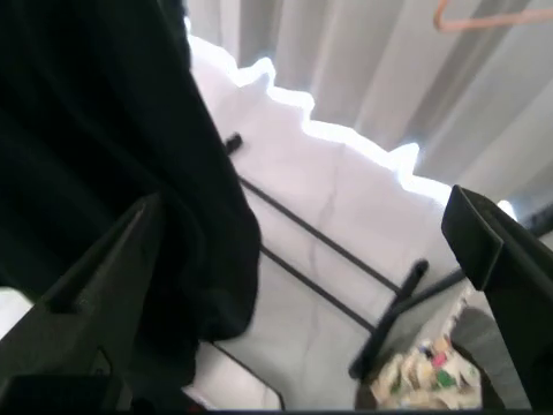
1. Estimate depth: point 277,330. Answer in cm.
101.3 cm
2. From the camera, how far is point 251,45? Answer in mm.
1304 mm
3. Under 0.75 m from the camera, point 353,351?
no
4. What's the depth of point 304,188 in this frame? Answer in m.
1.206 m
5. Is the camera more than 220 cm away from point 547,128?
no
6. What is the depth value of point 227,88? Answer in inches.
53.1 in
